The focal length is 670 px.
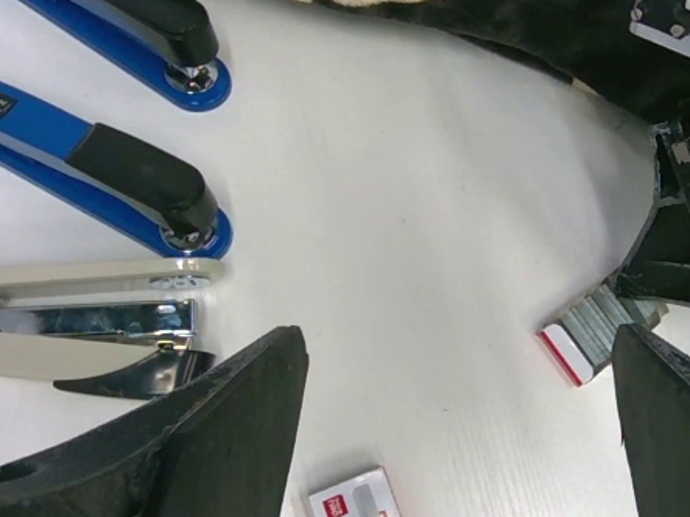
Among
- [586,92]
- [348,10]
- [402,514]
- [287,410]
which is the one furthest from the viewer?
[586,92]

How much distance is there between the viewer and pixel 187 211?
0.329m

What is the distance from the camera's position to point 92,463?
0.081 metres

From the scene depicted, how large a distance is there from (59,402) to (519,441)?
0.753 ft

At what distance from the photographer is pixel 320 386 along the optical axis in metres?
0.359

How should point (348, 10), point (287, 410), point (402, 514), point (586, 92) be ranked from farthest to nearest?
point (586, 92) > point (348, 10) > point (402, 514) > point (287, 410)

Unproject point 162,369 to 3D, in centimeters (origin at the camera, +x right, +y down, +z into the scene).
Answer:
(-8.2, 5.2, 33.3)

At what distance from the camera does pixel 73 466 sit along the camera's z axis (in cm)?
8.1

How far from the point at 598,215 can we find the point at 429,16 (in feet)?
0.526

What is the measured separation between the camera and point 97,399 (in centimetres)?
34.8

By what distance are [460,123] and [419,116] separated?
2.6 cm

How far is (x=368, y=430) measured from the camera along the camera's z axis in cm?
35.4

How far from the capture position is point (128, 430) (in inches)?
3.73

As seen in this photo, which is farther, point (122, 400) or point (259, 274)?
point (259, 274)

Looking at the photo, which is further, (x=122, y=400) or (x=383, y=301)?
(x=383, y=301)

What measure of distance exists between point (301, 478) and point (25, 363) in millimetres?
136

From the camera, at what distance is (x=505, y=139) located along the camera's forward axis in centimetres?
41.5

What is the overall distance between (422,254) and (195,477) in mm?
304

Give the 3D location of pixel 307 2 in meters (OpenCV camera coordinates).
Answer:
(-0.022, -0.162, 0.433)

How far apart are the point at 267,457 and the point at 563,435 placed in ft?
0.915

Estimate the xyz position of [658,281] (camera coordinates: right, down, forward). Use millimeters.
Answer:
(168, 12, 340)

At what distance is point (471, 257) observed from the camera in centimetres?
38.8
